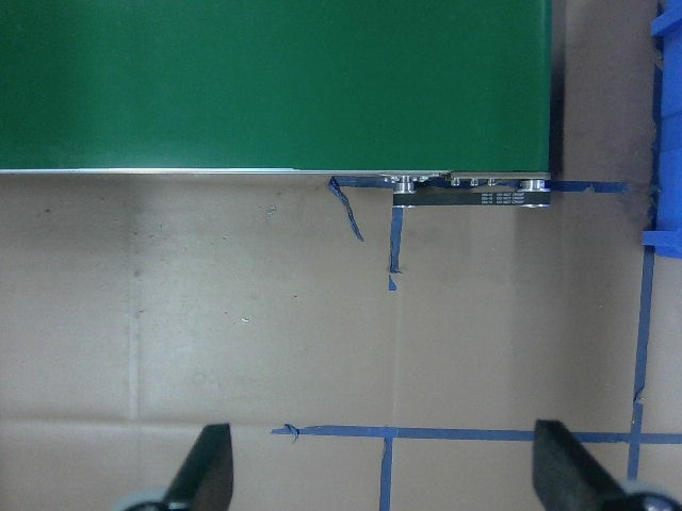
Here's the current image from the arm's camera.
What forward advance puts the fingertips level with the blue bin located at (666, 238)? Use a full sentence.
The fingertips would draw level with the blue bin located at (666, 238) after a forward move of 272 mm.

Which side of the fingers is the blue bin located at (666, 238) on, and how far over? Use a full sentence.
Measured left/right from the fingertips, the blue bin located at (666, 238) sits 265 mm to the right.

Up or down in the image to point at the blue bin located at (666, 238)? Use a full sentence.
In image space, the end effector points at the blue bin located at (666, 238) after moving up.

